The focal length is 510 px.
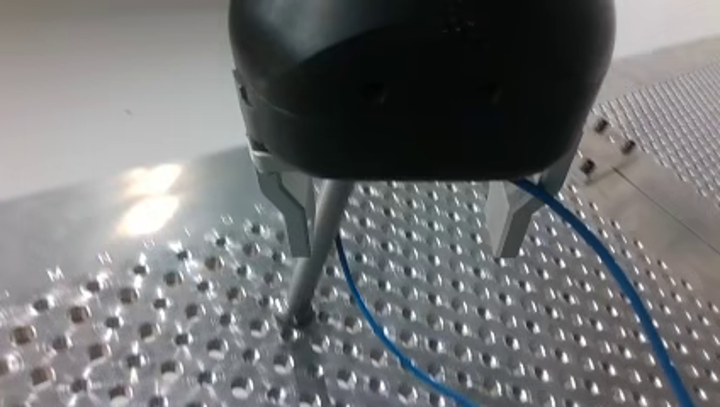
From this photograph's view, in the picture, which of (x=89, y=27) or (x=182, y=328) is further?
(x=89, y=27)

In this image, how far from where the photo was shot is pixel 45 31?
33.3cm

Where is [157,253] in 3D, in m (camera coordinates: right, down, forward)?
(-0.098, 0.016, 0.243)

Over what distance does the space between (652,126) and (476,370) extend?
1.300 ft

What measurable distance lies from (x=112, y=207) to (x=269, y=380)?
0.385 feet

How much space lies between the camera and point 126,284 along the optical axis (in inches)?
8.97

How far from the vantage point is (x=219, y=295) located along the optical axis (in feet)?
0.780

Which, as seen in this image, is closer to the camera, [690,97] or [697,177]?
[697,177]

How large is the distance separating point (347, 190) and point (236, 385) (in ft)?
0.310

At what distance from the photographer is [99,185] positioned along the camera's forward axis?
260 mm

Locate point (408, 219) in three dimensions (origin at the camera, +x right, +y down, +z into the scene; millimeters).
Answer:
(26, 0, 314)

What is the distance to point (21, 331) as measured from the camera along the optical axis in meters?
0.200

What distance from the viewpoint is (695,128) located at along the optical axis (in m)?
0.555

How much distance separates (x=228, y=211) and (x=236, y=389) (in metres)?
0.100

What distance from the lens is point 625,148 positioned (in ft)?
1.503

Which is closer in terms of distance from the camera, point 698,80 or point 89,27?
point 89,27

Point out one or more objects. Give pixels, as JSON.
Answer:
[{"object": "cable", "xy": [374, 326]}]

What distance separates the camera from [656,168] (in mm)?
458
